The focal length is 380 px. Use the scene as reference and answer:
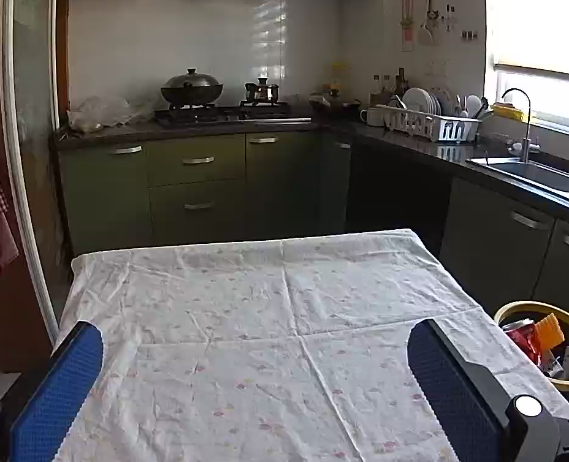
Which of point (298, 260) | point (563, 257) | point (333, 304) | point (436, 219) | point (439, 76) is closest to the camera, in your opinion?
point (333, 304)

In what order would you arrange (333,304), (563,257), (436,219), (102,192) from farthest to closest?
1. (102,192)
2. (436,219)
3. (563,257)
4. (333,304)

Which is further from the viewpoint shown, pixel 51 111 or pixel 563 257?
pixel 51 111

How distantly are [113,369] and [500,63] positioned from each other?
185.2 cm

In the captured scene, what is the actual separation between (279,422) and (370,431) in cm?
9.1

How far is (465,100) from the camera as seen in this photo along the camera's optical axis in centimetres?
152.5

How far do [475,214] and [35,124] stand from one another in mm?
1561

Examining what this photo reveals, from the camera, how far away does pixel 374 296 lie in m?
0.554

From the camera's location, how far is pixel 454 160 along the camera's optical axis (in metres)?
1.156

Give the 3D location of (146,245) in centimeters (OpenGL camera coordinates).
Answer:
(-65.0, -7.0, -170.7)

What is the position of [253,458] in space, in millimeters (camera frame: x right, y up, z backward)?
(-24, -205, -295)

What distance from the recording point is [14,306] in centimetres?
101.2

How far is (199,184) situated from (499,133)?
139.4cm

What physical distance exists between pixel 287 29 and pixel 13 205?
1.880 m

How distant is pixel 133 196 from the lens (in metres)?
1.602

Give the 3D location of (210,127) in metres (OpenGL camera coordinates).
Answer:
(-0.332, 0.469, -1.636)

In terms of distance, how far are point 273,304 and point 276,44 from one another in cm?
201.2

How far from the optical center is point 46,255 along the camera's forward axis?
116.6 cm

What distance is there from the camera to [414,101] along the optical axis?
1692 millimetres

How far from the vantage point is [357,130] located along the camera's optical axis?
65.38 inches

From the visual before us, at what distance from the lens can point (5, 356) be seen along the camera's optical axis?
1066mm

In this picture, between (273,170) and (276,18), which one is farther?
(276,18)
